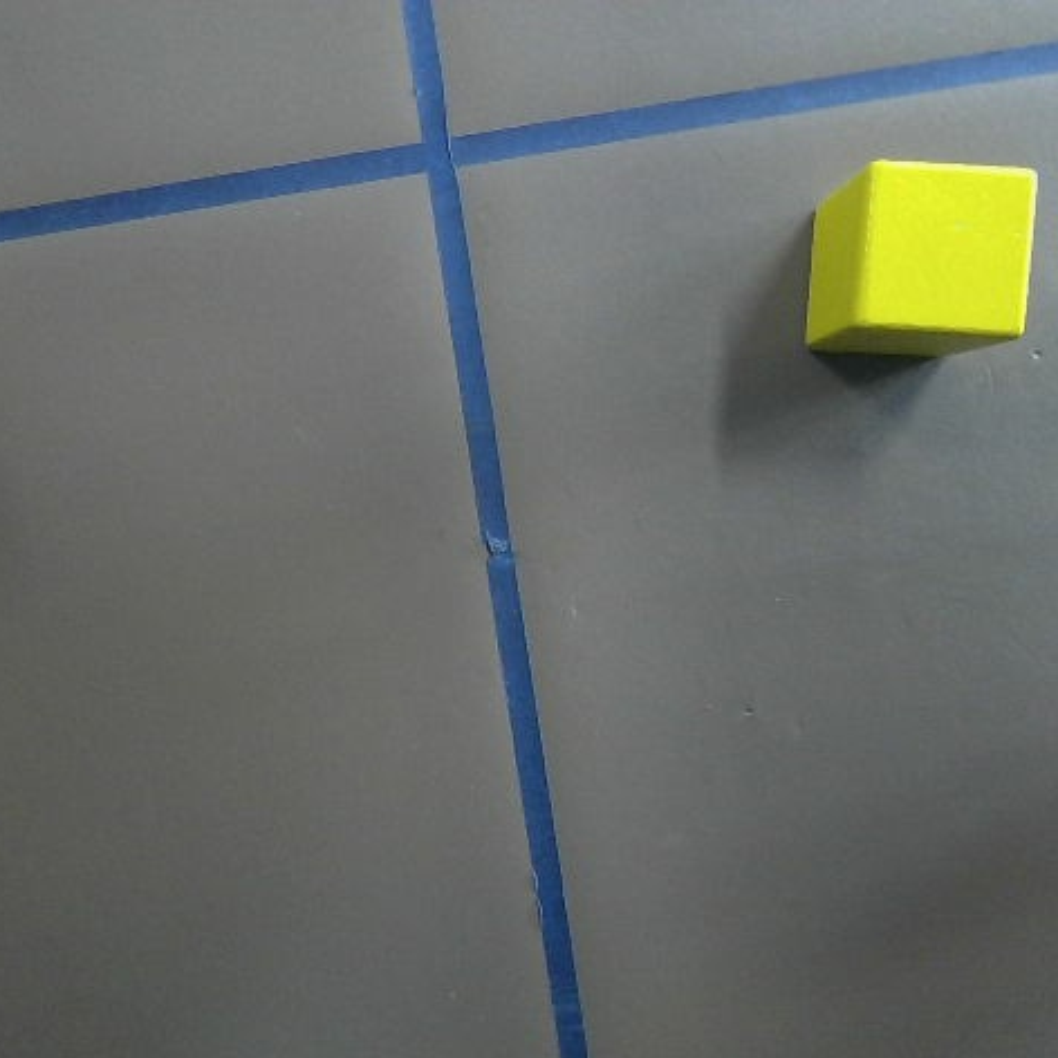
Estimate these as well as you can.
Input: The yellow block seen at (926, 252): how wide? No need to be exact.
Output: Around 6 centimeters
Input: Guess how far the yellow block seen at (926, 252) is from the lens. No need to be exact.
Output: Around 30 centimeters
